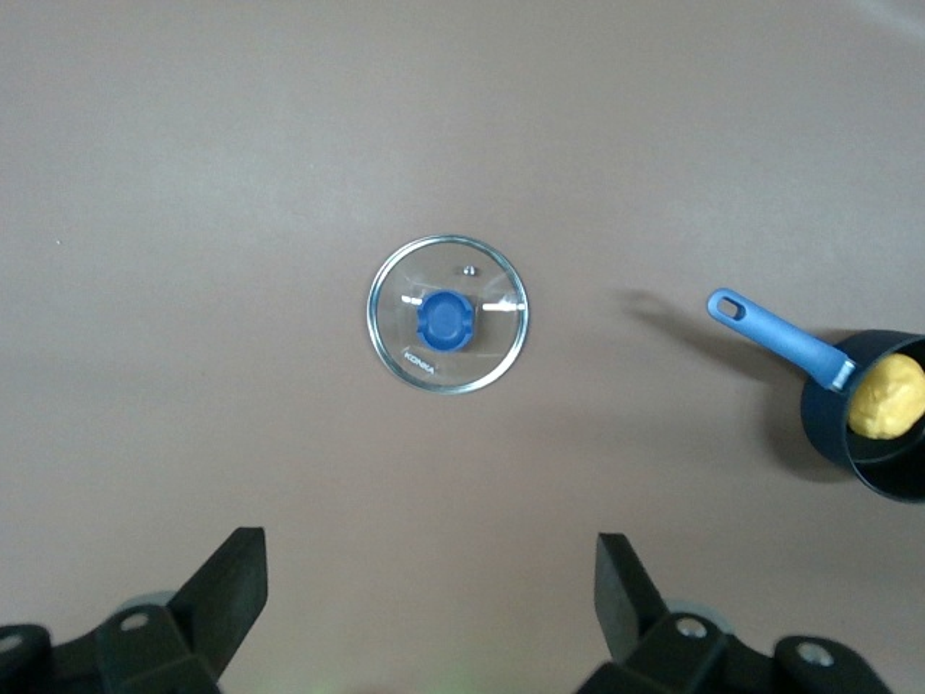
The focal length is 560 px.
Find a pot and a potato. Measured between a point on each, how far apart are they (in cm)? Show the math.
Pot: at (867, 441), depth: about 61.9 cm
Potato: at (885, 398), depth: about 57.2 cm
Gap across the image: about 5.4 cm
Depth gap = 61.9 - 57.2 = 4.7 cm
Distance = sqrt(gap across the image^2 + depth gap^2) = sqrt(5.4^2 + 4.7^2) = 7.2 cm
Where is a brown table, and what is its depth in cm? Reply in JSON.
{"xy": [217, 174], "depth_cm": 58.4}
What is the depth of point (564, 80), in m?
0.571
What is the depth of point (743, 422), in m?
0.621
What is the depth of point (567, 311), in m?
0.605
